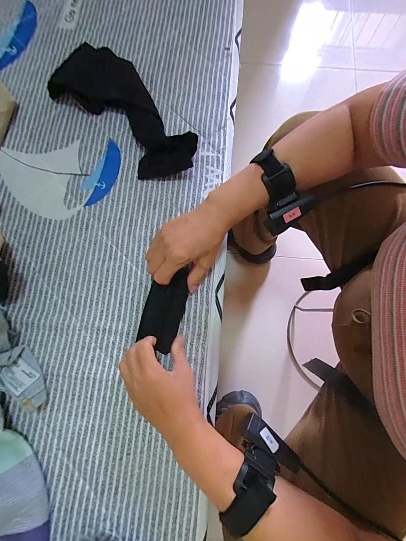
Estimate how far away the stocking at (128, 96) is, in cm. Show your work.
Endpoints: (68, 55), (190, 168)
True size ≈ 26.3 cm
Apparent size = √((190 − 68)² + (168 − 55)²) = 166 px
Focal length ≈ 250 px
Distance from the camera = focal length × true size ÷ apparent size = 250 × 26.3 ÷ 166 = 39.6 cm
